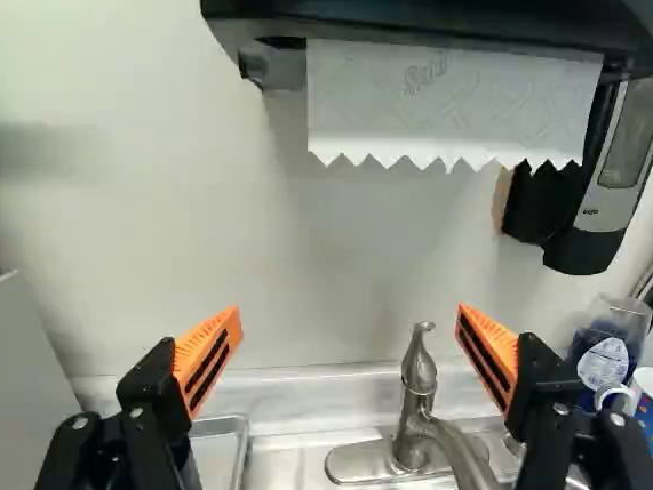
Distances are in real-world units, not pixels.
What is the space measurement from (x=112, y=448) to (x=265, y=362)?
1.291 feet

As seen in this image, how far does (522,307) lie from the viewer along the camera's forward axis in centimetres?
46.3

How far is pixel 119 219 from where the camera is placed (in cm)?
38.1

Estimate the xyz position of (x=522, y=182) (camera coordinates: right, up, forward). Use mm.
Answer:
(275, 88, 364)

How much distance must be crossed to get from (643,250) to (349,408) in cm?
59.5

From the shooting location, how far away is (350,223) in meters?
0.395

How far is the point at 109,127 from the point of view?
34.0 centimetres

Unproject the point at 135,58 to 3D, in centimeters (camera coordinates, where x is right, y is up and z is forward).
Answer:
(-21.1, 20.7, 31.6)

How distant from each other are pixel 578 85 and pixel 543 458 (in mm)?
233

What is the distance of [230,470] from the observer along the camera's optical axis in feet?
1.359

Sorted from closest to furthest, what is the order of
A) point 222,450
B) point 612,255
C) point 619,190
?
point 619,190, point 612,255, point 222,450

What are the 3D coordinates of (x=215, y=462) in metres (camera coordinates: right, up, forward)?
(-0.172, -0.338, 0.426)

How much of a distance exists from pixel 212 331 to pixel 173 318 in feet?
1.130

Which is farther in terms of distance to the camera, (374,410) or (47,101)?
(374,410)

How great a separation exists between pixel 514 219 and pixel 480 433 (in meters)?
0.371

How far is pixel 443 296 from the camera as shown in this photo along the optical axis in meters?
0.446

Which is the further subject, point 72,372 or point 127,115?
point 72,372

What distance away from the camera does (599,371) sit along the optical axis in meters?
0.414

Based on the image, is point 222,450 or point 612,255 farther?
point 222,450

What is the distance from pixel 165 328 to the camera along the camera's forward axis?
1.458 feet

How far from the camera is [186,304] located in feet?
1.414

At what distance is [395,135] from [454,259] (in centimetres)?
30.7

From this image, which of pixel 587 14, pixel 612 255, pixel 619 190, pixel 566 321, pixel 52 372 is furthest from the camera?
pixel 566 321
